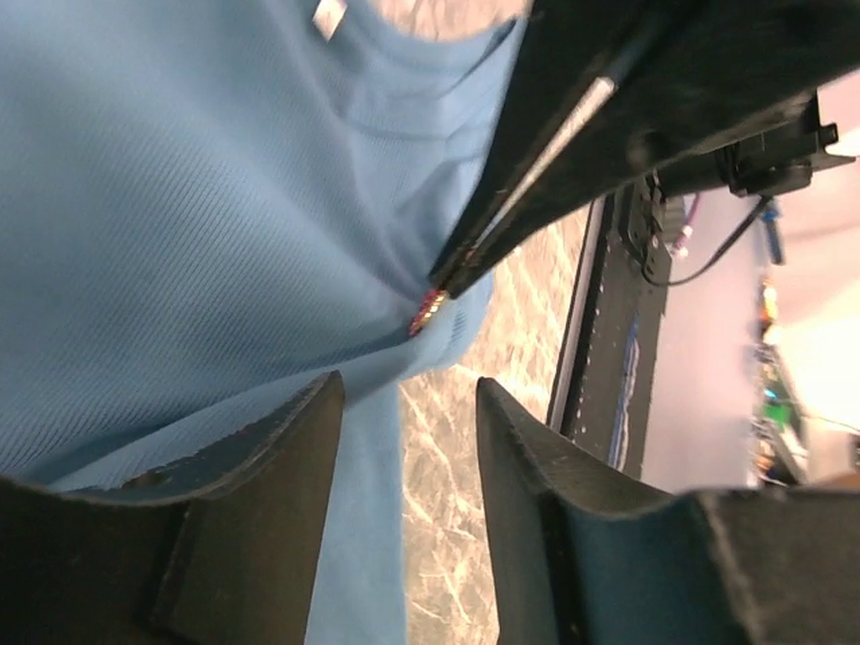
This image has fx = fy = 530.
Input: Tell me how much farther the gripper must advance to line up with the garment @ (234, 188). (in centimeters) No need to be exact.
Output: 6 cm.
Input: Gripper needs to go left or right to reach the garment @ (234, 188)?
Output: Left.
